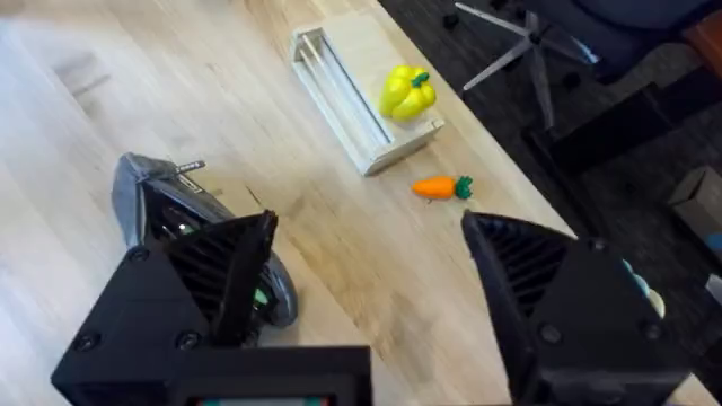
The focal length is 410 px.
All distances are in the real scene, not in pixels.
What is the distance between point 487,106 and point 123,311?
1.802 metres

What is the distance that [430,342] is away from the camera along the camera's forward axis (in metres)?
0.476

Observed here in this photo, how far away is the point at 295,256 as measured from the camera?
0.469 m

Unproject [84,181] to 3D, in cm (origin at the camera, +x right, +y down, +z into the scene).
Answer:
(-30.2, -1.7, 44.1)

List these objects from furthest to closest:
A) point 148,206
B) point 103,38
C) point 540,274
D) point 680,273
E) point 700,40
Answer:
point 680,273 > point 700,40 > point 103,38 > point 148,206 > point 540,274

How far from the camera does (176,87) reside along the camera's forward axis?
19.59 inches

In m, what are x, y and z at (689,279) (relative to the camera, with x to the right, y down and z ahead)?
(1.379, 0.349, 1.756)

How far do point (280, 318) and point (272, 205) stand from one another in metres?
0.132

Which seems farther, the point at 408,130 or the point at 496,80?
the point at 496,80

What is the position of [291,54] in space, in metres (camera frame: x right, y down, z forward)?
(-0.094, -0.180, 0.521)

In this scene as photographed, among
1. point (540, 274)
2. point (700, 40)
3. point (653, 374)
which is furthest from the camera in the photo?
point (700, 40)

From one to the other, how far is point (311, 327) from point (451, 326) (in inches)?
6.51

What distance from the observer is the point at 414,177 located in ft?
1.768

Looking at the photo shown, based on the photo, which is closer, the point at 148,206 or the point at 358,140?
the point at 148,206

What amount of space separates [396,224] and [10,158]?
0.423m

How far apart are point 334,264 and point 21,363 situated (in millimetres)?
307

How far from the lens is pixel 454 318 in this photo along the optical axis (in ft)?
1.616

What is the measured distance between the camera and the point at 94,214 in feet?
1.423

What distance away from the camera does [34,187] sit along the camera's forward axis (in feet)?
1.404

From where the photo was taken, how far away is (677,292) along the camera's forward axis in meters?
1.718

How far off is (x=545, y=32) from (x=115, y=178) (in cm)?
169.0

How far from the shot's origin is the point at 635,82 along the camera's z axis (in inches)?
81.73

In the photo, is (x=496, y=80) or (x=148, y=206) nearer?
(x=148, y=206)
